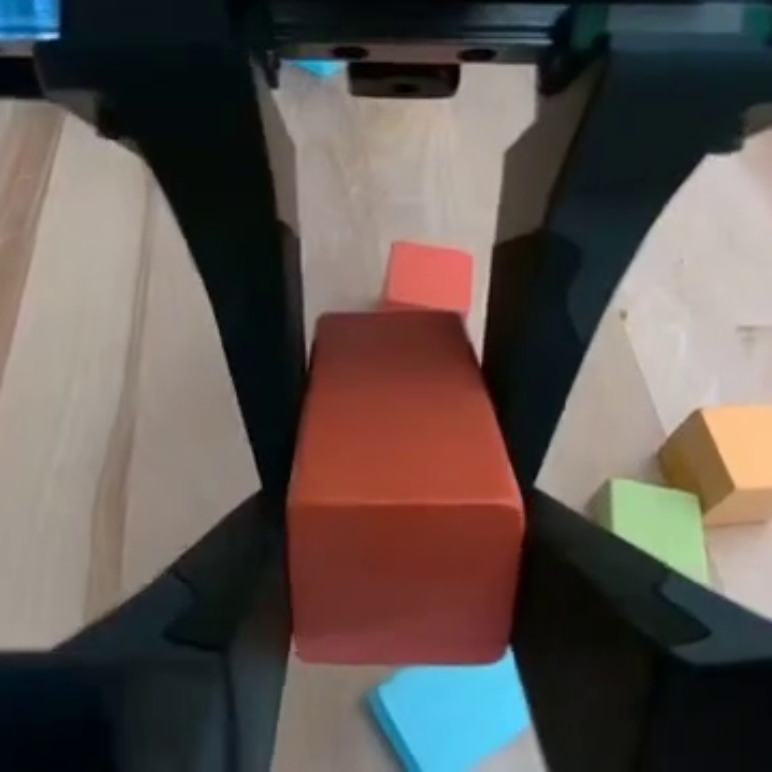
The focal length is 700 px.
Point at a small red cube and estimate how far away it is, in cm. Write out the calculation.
Position in the image: (431, 276)
Edges: (388, 271), (471, 286)
Size in the image = sqrt((471 - 388)**2 + (286 - 271)**2) = 84 px
Physical size ~ 2.9 cm
Depth = focal length * physical size / size in the image = 700 * 2.9 / 84 = 24.2 cm
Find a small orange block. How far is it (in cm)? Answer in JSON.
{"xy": [738, 463], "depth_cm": 21.1}
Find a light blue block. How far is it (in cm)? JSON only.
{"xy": [454, 715], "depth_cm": 17.9}
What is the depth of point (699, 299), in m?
0.288
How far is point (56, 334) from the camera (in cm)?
25.7
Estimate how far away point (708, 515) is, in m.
0.222
